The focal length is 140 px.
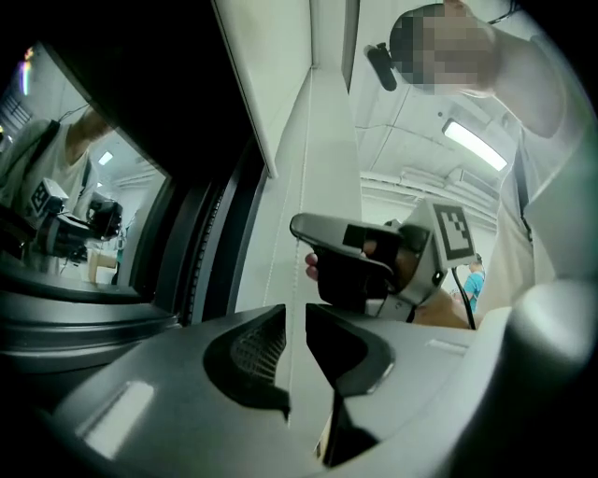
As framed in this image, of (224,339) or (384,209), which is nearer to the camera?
(224,339)

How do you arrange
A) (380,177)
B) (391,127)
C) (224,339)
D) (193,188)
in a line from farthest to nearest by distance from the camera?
(380,177), (391,127), (193,188), (224,339)

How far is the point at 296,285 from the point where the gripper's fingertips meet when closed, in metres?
0.149

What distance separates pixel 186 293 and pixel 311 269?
0.207 m

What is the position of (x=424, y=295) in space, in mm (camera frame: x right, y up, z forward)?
(104, -48, 87)

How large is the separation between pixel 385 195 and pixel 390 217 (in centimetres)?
37.3

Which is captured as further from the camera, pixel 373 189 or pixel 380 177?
pixel 373 189

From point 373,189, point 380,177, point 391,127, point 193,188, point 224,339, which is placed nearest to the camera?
point 224,339

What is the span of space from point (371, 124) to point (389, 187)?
2.896 feet

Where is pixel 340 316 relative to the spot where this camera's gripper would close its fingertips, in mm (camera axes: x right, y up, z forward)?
(18, 6, -34)

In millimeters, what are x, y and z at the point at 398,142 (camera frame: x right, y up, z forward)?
(1313, 1237, 1396)

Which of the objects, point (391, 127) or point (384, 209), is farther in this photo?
point (384, 209)

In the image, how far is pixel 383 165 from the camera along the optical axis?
1.839 meters

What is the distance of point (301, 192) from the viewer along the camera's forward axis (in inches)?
12.26

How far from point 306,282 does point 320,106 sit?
61.9 cm

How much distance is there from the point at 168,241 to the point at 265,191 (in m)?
0.227

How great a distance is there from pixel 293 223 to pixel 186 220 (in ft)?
0.689

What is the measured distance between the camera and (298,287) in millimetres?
253

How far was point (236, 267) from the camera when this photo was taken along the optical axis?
24.4 cm

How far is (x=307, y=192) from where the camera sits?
311mm

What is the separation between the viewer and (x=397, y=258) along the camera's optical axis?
0.109 meters

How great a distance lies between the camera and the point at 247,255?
27.7 centimetres

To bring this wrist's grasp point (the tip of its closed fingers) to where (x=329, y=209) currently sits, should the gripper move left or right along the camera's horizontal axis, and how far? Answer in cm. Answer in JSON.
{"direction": "right", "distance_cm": 6.0}

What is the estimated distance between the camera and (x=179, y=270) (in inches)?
7.51

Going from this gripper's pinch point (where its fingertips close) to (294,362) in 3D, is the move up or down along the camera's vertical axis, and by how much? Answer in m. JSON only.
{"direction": "down", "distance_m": 0.179}

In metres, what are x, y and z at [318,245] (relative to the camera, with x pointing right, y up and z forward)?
(0.019, -0.007, 0.127)

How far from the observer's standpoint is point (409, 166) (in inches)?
66.70
